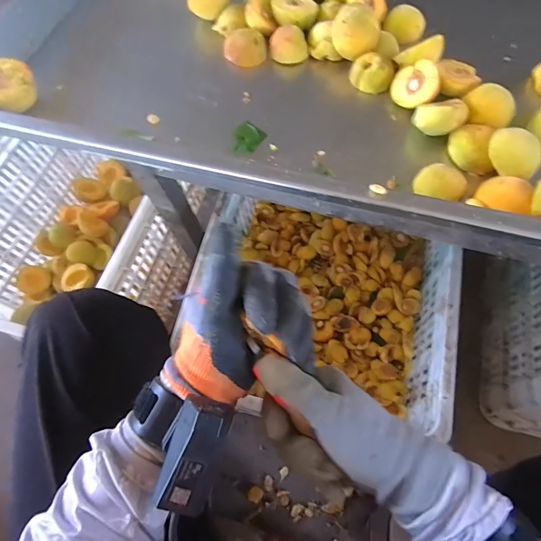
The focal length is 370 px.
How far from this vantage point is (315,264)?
714 millimetres

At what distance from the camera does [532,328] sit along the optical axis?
0.573 meters

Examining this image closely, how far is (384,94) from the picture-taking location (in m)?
0.488

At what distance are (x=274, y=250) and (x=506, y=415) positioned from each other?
1.635ft

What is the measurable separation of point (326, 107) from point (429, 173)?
0.568 feet

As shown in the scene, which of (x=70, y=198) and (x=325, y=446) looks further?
(x=70, y=198)

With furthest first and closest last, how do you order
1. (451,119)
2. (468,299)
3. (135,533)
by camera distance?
(468,299), (451,119), (135,533)

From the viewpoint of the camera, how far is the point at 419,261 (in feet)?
2.140

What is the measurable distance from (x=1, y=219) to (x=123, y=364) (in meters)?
0.502

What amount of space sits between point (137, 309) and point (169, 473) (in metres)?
0.249

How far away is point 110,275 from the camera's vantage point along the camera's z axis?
54.1cm

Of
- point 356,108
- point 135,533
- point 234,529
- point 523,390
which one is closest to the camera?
point 135,533

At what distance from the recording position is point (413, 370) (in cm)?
57.6

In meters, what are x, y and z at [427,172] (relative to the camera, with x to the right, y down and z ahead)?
(0.174, -0.108, 0.407)

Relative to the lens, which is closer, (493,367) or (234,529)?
(234,529)

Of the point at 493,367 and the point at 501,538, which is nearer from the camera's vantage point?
the point at 501,538

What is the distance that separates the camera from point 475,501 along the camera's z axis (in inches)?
8.91

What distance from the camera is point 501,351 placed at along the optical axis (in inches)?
25.81

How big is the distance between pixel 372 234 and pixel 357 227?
0.100 feet

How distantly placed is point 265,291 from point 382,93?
372 mm

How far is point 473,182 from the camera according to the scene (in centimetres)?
42.2

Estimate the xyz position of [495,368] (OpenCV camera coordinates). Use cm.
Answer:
(41.6, 18.1, 66.9)

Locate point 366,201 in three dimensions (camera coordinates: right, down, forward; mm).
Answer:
(96, -68, 364)
